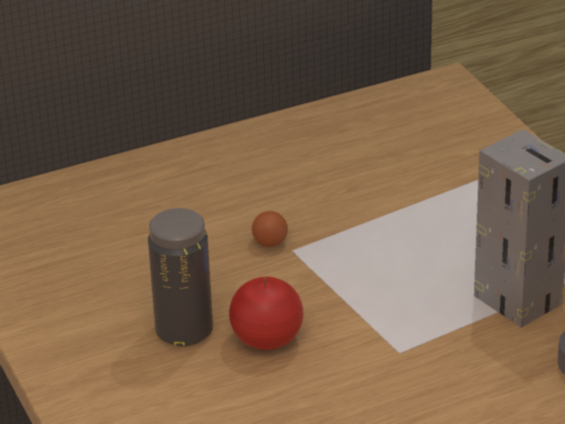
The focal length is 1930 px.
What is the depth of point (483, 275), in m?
2.16
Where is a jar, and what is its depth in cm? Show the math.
Location: (180, 276)
Opposite edges: (175, 208), (184, 346)
Size in the image = √((184 − 175)² + (346 − 208)²) = 138 px
Actual size ≈ 15.6 cm
Depth = focal length × actual size ÷ size in the image = 1930 × 15.6 ÷ 138 = 218.2 cm
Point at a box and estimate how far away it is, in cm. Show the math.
Location: (520, 228)
Opposite edges: (517, 325), (524, 130)
Size in the image = √((524 − 517)² + (325 − 130)²) = 195 px
Actual size ≈ 21.9 cm
Depth = focal length × actual size ÷ size in the image = 1930 × 21.9 ÷ 195 = 216.8 cm
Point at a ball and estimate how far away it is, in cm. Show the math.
Location: (269, 229)
Opposite edges: (252, 229), (287, 229)
Size in the image = 287 − 252 = 35 px
Actual size ≈ 4.1 cm
Depth = focal length × actual size ÷ size in the image = 1930 × 4.1 ÷ 35 = 226.1 cm
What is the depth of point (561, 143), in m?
3.92
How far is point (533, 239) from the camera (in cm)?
207.8
